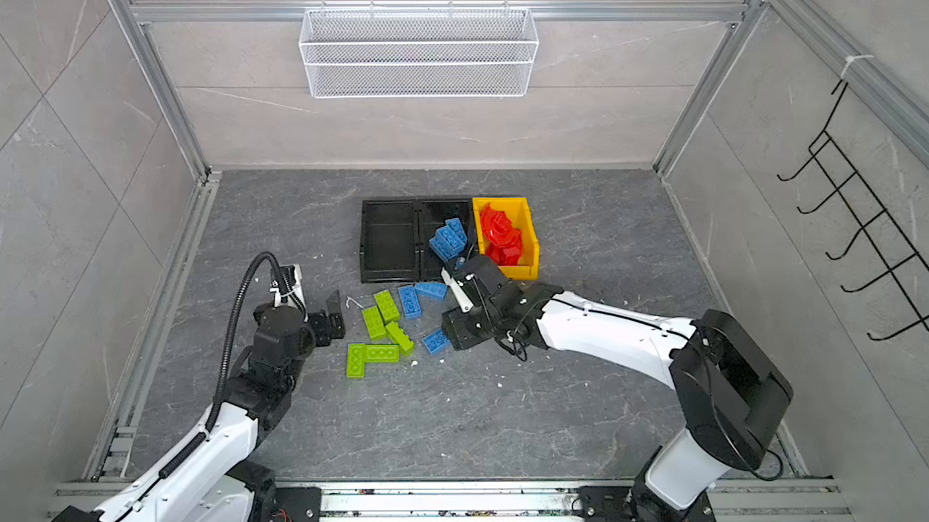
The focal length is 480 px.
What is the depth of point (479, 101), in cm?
111.7
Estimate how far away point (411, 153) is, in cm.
123.6
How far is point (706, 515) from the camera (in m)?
0.746
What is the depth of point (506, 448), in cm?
81.8
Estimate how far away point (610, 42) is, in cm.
100.8
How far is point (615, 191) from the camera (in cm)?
118.7
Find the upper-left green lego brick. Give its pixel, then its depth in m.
(377, 329), 0.935 m
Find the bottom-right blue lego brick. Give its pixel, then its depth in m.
(454, 225), 1.085 m
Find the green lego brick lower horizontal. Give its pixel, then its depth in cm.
(372, 353), 91.4 cm
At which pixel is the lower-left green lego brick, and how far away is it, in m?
(355, 353), 0.920 m
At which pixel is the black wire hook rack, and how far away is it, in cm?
(839, 178), 76.7 cm
